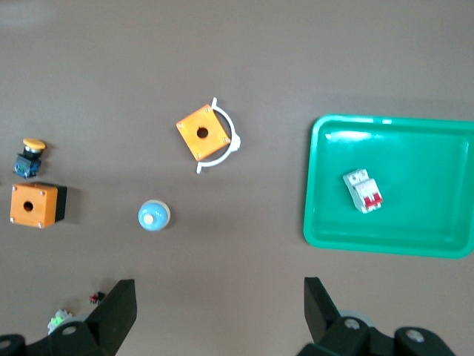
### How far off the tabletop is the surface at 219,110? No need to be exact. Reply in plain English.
It's 16mm up.

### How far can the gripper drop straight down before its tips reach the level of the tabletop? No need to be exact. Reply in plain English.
I'd estimate 433mm.

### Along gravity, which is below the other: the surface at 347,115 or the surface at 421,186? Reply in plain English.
It's the surface at 421,186.

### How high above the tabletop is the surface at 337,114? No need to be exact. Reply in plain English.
Its height is 24mm.

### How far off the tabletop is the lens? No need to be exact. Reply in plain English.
It's 588mm up.

